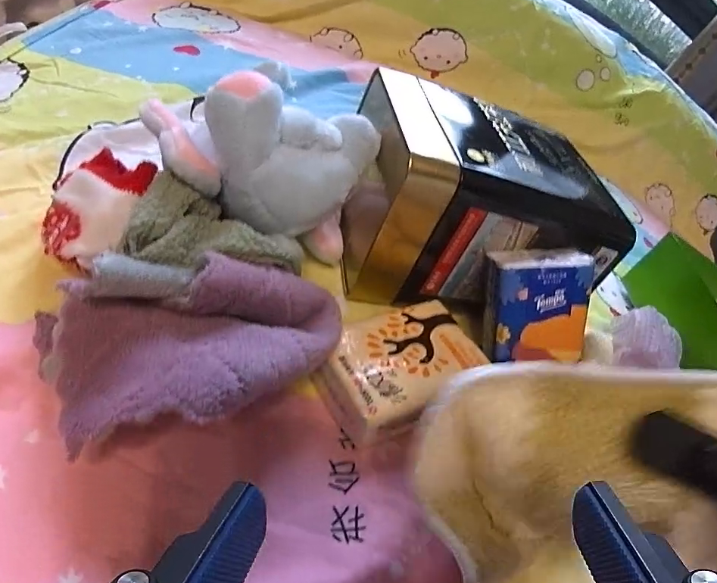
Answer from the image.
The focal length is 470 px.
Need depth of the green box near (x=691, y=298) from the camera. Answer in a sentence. The green box near (x=691, y=298) lies at roughly 30.6 cm from the camera.
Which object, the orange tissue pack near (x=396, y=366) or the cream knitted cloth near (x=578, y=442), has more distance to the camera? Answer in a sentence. Ranking the orange tissue pack near (x=396, y=366) and the cream knitted cloth near (x=578, y=442) by depth, the farther comes out as the orange tissue pack.
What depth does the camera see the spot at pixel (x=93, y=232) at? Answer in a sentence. The spot at pixel (x=93, y=232) lies at roughly 16.0 cm from the camera.
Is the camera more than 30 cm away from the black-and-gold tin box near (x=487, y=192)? no
